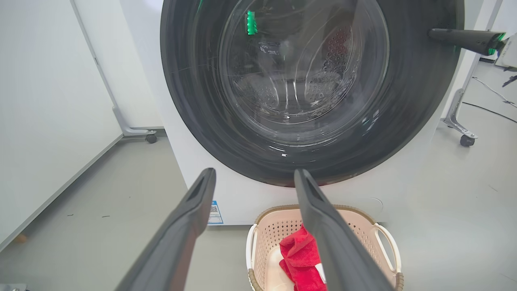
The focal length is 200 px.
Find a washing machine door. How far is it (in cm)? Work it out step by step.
Pixel: (194, 81)
Edges: (170, 93), (444, 93)
Size in pixels = 444 - 170 = 274 px
Actual size ≈ 45.6 cm
Distance = focal length × actual size / size in pixels = 200 × 45.6 / 274 = 33.3 cm
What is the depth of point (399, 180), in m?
0.462
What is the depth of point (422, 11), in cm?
25.8
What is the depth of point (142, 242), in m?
0.570
